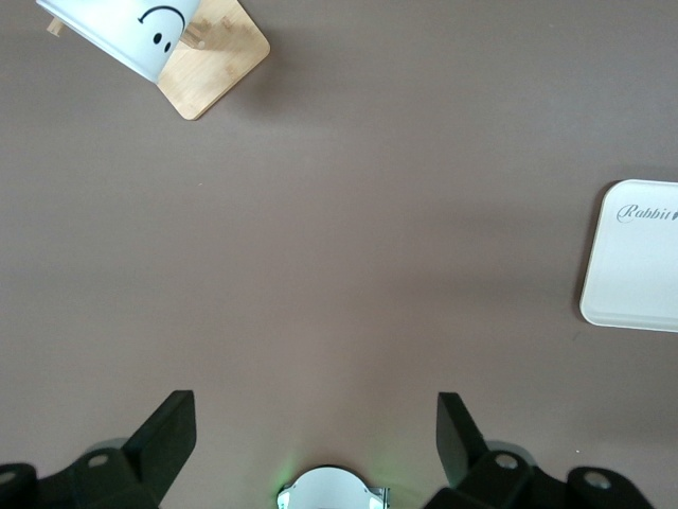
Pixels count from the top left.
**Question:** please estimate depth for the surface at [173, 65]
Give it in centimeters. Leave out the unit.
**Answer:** 57

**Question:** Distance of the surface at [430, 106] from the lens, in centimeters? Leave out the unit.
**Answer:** 57

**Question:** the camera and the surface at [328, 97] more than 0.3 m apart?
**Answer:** Yes

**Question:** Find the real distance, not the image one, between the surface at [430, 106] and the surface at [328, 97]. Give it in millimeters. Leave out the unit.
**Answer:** 144

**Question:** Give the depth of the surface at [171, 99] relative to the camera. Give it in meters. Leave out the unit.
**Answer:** 0.58

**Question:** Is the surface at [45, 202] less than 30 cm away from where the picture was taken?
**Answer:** No

